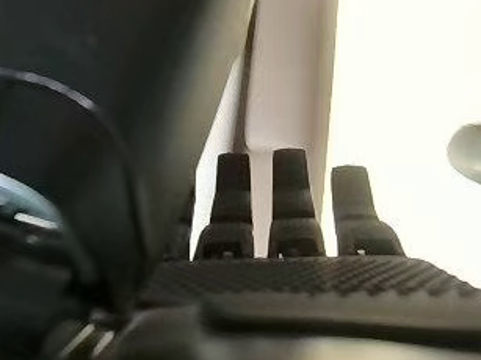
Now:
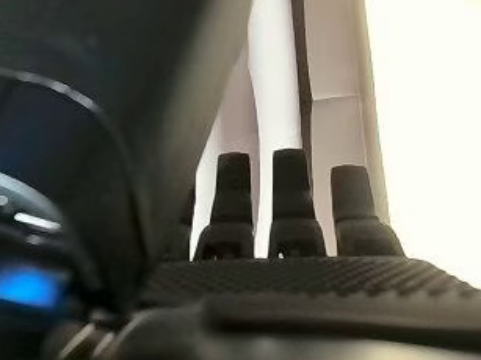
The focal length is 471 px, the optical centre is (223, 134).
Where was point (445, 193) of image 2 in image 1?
[405, 61]
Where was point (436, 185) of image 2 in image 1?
[398, 53]
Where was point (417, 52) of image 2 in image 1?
out of view
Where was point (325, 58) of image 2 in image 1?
out of view
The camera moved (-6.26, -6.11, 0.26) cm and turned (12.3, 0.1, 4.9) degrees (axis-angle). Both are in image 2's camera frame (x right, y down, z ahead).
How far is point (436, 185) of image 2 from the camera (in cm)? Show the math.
In image 1: (398, 53)
Lens distortion: small
With the camera's turn undone = (398, 53) rotated by (-12.3, -0.1, -4.9) degrees = (391, 140)
Disparity in x = 391 − 436 = -45 px
Pixels from centre = 391 − 223 = 168 px
Depth = (focal length × move right − pixels from centre × move ahead) ÷ disparity = (471 × (-6.26) − 168 × 0.26) ÷ (-45) = (-2948.46 − 43.68) ÷ (-45) = -2992.14 ÷ (-45) = 66.5 cm
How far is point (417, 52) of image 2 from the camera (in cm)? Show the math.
In image 1: out of view, so can't triangulate
Depth by eye ≈ 73.8 cm
